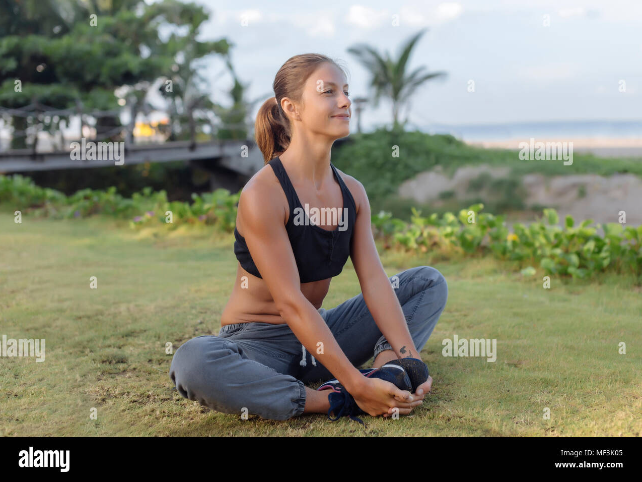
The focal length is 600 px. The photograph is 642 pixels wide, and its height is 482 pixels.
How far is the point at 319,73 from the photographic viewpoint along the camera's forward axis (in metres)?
2.10

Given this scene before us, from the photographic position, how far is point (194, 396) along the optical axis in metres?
1.92

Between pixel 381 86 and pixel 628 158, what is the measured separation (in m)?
8.52

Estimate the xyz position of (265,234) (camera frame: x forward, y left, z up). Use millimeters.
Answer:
(1962, 182, 22)

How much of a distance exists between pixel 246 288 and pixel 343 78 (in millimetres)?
843

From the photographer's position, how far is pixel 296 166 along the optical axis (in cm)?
216

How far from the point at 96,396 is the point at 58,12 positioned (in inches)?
655

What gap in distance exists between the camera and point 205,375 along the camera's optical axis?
1.87 m

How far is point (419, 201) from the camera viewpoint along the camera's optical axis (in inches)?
546

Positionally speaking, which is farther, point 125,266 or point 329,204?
point 125,266

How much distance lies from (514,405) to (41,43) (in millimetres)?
15247

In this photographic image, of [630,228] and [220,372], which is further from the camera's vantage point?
[630,228]

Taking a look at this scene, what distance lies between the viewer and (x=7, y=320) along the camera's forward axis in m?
3.32

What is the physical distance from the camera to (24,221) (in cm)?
767

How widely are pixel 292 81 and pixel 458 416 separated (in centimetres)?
132

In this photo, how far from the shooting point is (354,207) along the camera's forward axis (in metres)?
2.26

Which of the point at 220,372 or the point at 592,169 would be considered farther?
the point at 592,169

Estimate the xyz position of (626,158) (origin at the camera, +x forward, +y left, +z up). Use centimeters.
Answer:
(1552, -794, 214)

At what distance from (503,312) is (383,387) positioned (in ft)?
5.73

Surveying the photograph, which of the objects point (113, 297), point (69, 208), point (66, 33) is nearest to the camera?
point (113, 297)

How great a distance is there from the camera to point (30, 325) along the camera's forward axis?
3.24 metres

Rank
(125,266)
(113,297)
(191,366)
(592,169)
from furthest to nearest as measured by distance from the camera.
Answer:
(592,169) > (125,266) > (113,297) > (191,366)

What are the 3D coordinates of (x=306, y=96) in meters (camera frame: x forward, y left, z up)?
(2.11, 0.05, 0.51)
